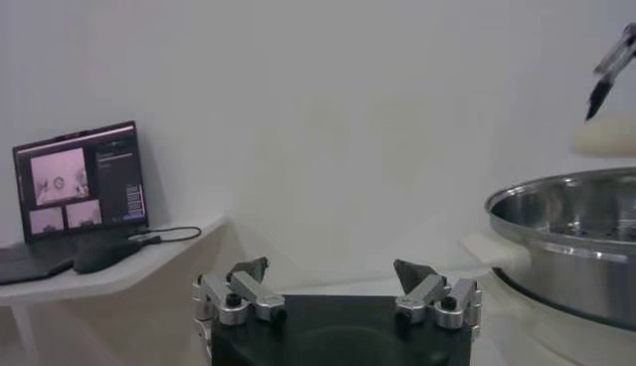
Tell me the distance between the camera and the spot at (614, 206). [m]
0.450
Estimate the distance between the camera and the laptop at pixel (80, 183). [m]
0.768
Which object, the spot at (100, 27) or the spot at (591, 64), has more distance to the camera?
spot at (100, 27)
Quick one: depth of the spot at (21, 135)? [m]
0.824
From where this photo was taken, how far away is the spot at (523, 177)? [m]
0.661
distance the spot at (191, 277) and the laptop at pixel (80, 183)
[m]
0.343
